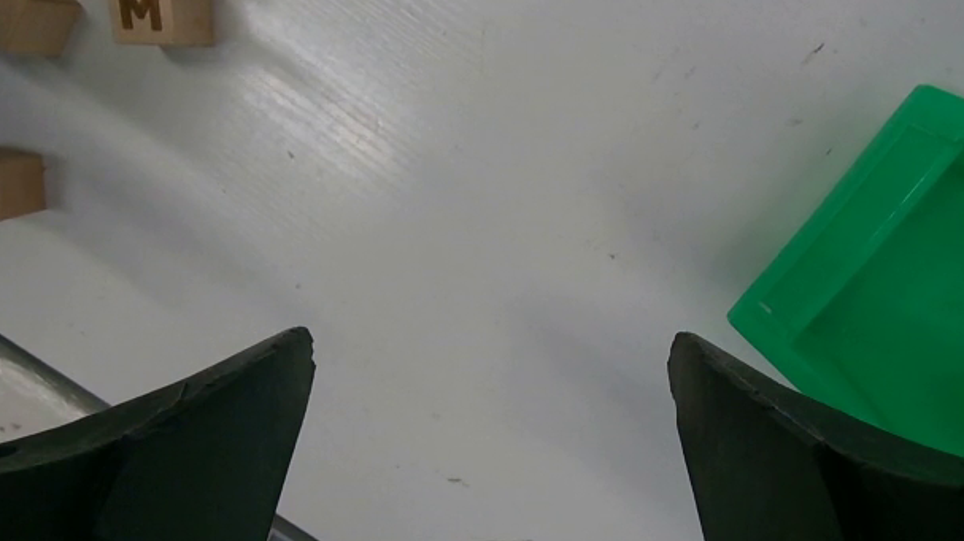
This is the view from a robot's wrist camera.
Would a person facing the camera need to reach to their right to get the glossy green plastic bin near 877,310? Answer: no
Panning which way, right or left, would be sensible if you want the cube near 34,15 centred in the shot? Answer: left
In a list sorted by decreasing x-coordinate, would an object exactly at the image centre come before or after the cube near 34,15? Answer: before
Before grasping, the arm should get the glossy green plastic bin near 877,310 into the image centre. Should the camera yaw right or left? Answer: right
